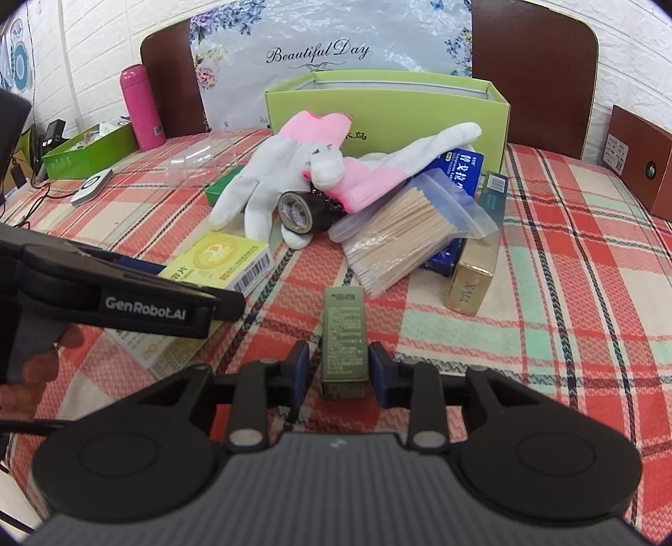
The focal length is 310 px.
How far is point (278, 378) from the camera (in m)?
0.094
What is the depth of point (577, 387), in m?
0.134
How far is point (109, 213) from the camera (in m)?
0.331
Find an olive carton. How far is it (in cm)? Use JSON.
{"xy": [345, 340], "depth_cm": 13.6}
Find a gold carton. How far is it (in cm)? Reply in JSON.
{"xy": [470, 286], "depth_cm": 17.1}
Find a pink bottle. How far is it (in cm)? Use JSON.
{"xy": [140, 109], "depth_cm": 48.0}
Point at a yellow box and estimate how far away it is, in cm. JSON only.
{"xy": [219, 256], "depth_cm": 20.9}
